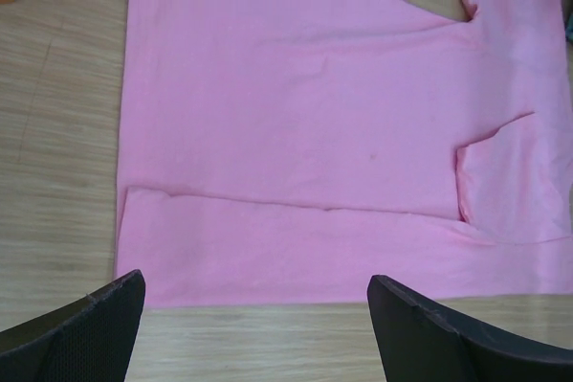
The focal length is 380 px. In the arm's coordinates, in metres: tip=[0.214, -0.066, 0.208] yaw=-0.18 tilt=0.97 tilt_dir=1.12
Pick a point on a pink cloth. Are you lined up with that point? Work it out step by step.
Pink cloth: at (317, 146)
Where the gripper would land if it went straight down: (178, 261)
Error right in the picture ≈ 0.140 m
Error up in the picture ≈ 0.118 m
Picture right, in the arm's axes = (cos(yaw), sin(yaw)) = (cos(-0.18), sin(-0.18)) = (0.984, -0.179)
Picture up, in the arm's axes = (-sin(yaw), cos(yaw)) = (0.179, 0.984)
Move = error right · picture right + error up · picture up = 0.140 · (0.984, -0.179) + 0.118 · (0.179, 0.984) = (0.159, 0.091) m
Goal = tip + move = (0.214, -0.066) + (0.159, 0.091) = (0.373, 0.025) m
Length of the move = √(0.159² + 0.091²) = 0.183 m
Lined up (within 0.02 m)? 0.183 ≥ 0.02, so no
